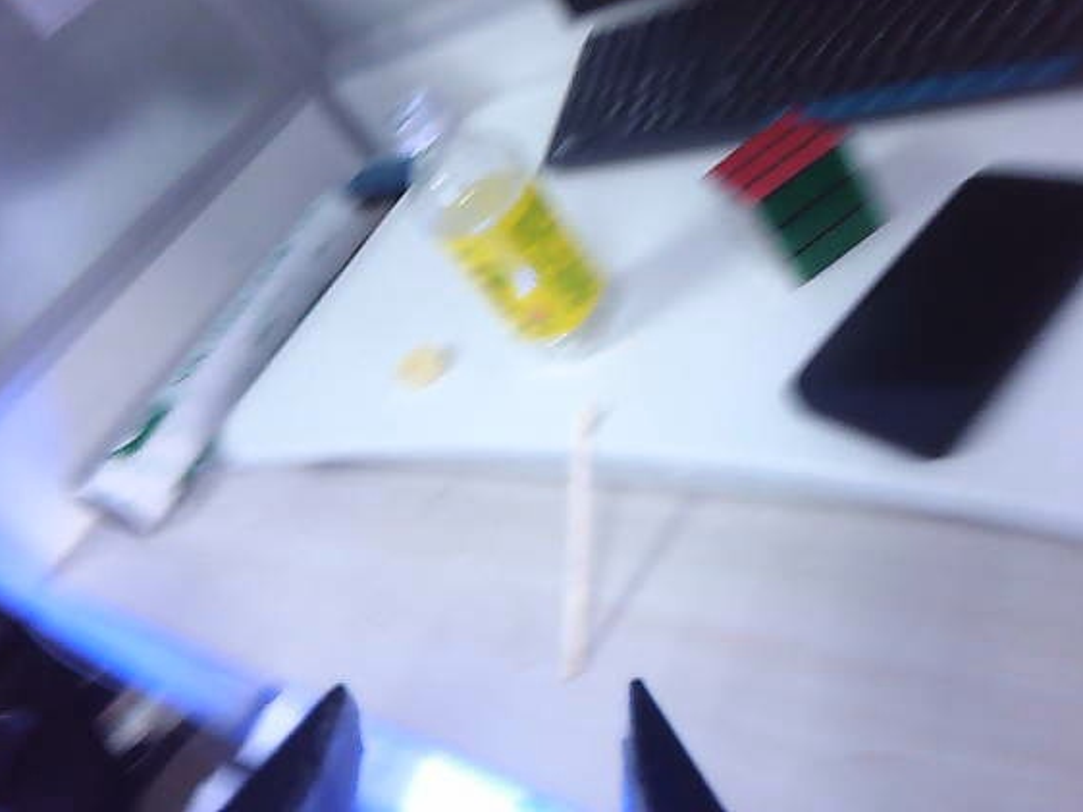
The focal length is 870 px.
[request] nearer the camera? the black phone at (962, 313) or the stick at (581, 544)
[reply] The nearer one is the black phone.
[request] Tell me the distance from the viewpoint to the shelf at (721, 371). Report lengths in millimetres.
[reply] It's roughly 449 mm from the lens.
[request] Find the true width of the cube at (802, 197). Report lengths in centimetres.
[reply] I'd put it at 5.4 cm.
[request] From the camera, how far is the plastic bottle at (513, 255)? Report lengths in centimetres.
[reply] Roughly 47.3 cm from the viewpoint.
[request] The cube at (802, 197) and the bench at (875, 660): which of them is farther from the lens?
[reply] The cube, it's more distant.
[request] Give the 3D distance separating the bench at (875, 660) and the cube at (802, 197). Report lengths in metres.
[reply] My estimate is 0.217 m.
